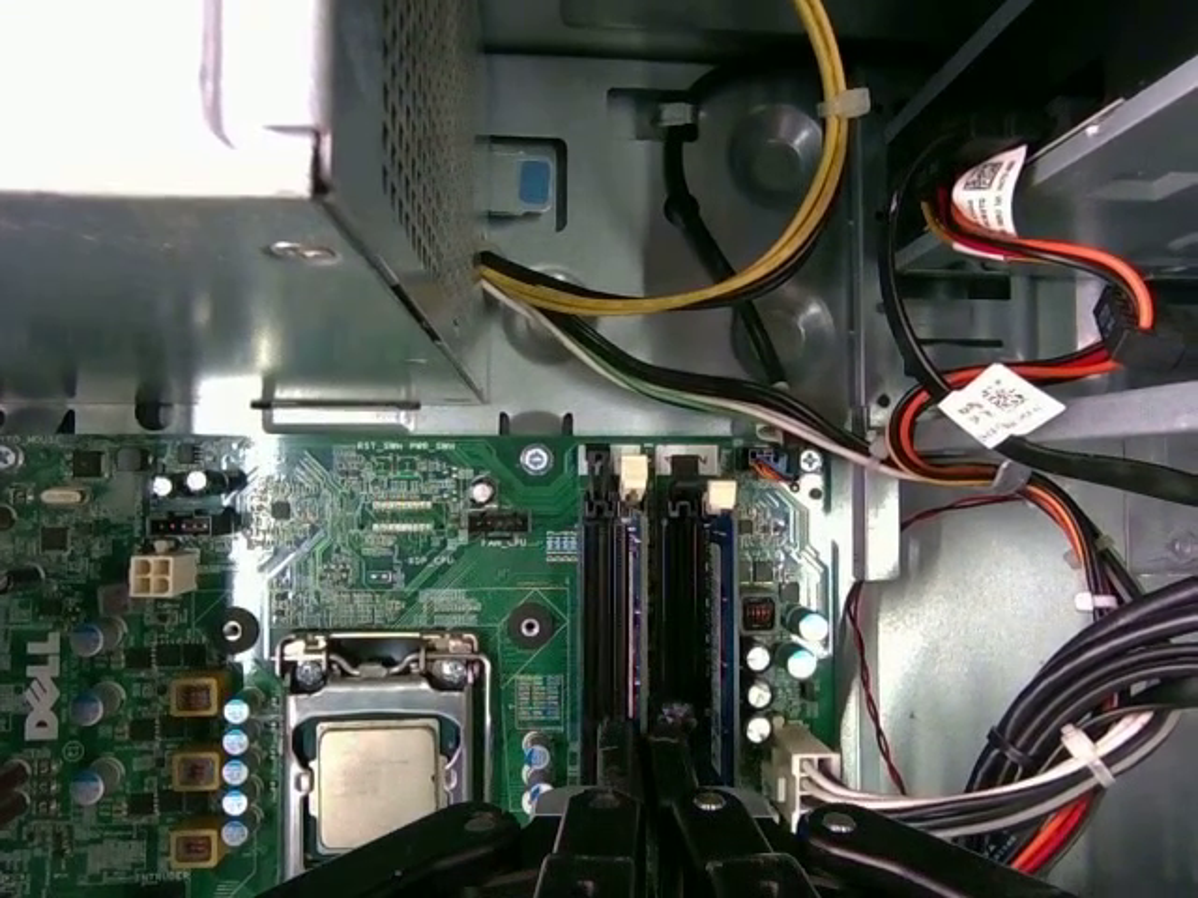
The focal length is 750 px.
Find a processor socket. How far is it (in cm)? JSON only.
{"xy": [377, 775], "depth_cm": 18.3}
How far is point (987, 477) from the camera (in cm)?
17.7
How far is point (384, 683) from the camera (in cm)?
18.4
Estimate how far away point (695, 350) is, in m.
0.21
